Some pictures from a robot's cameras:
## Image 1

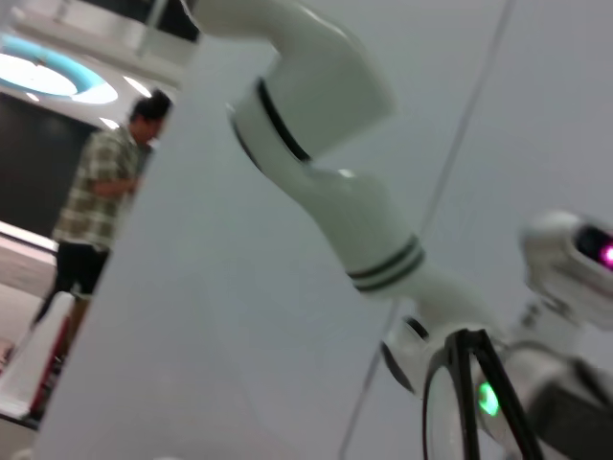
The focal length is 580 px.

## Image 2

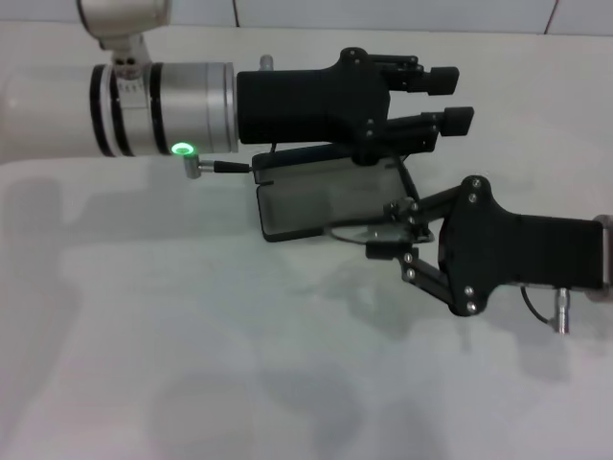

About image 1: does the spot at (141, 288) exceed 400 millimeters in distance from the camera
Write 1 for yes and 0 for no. 1
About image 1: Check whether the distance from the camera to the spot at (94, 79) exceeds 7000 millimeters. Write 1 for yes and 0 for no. 0
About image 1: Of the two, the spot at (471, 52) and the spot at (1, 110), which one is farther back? the spot at (1, 110)
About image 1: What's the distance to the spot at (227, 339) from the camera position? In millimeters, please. 736 millimeters
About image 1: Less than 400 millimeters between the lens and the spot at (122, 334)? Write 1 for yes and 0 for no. 0
